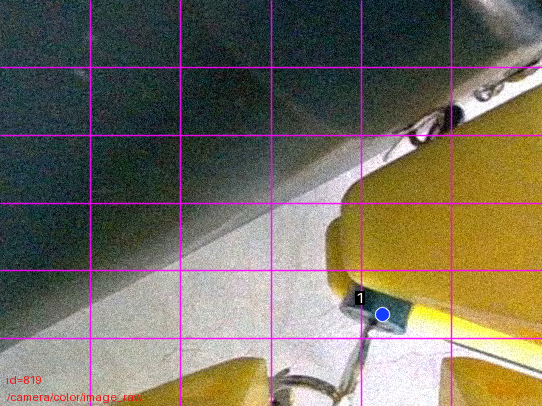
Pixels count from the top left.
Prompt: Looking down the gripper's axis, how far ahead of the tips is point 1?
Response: Around 6 millimetres to go.

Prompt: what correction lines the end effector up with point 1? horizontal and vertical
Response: Correction is 4 millimetres to the right and 10 millimetres up.

